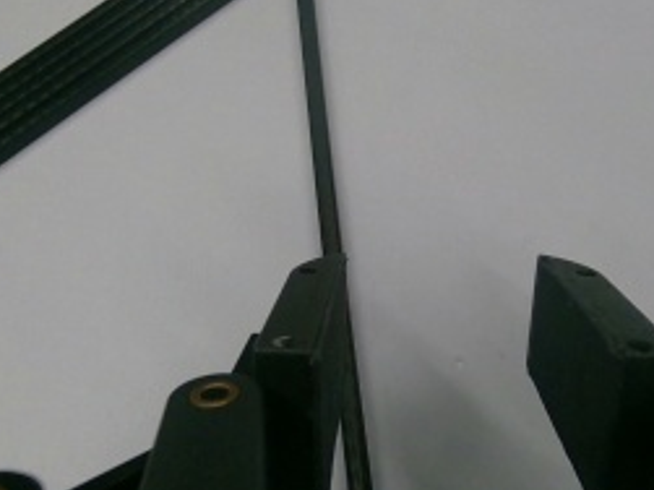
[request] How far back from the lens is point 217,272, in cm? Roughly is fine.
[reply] About 15 cm.
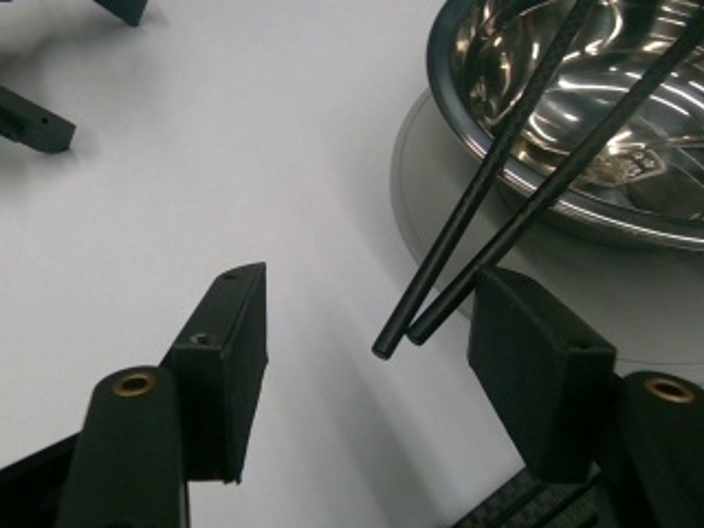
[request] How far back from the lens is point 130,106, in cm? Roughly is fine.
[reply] About 23 cm.
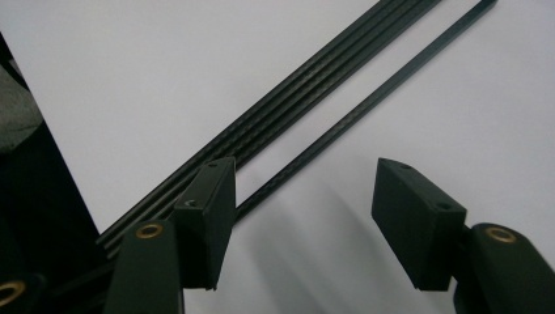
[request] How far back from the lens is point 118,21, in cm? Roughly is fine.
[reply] About 20 cm.
